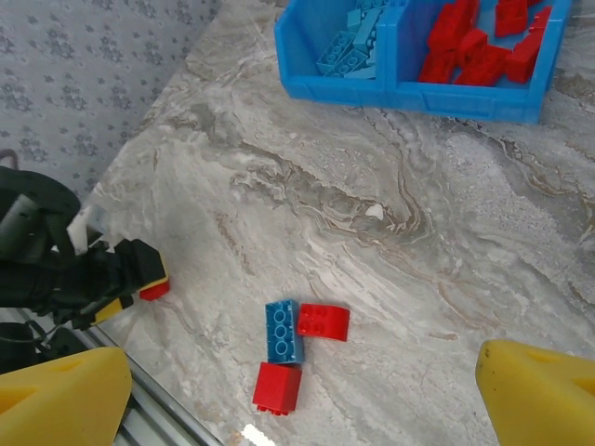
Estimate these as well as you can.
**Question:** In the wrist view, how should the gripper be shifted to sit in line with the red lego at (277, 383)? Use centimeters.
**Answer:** left by 2.0 centimeters, then down by 20.9 centimeters

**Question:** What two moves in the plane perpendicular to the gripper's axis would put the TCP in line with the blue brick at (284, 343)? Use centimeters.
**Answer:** left by 1.5 centimeters, then down by 19.3 centimeters

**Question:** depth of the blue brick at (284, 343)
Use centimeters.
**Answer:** around 36.5 centimeters

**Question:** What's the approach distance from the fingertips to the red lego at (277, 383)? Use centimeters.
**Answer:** around 17.4 centimeters

